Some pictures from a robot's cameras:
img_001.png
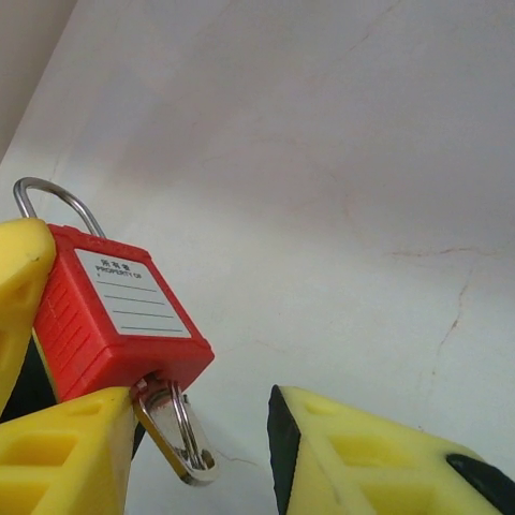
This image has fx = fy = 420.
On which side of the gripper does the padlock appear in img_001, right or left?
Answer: left
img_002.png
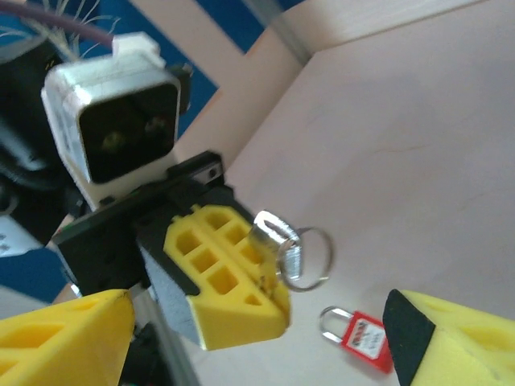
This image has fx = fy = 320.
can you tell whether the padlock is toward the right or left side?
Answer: right
